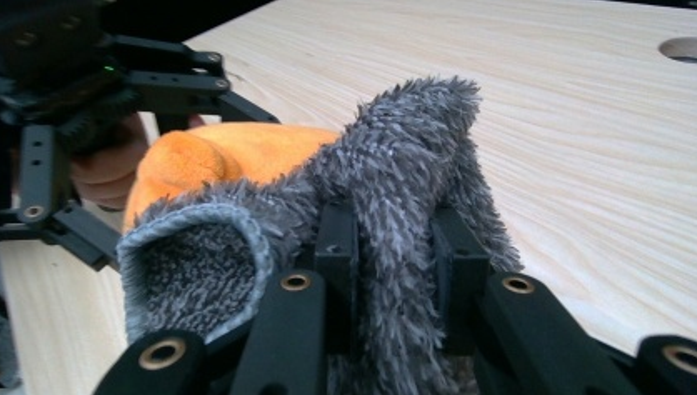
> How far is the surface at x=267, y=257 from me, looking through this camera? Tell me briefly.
8 centimetres from the camera.
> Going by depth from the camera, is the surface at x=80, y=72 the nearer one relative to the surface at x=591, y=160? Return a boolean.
True
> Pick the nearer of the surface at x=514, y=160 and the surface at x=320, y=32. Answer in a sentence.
That's the surface at x=514, y=160.
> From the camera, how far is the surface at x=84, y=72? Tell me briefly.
Depth: 18 centimetres.
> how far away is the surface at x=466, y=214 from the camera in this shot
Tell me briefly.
Maybe 10 centimetres.
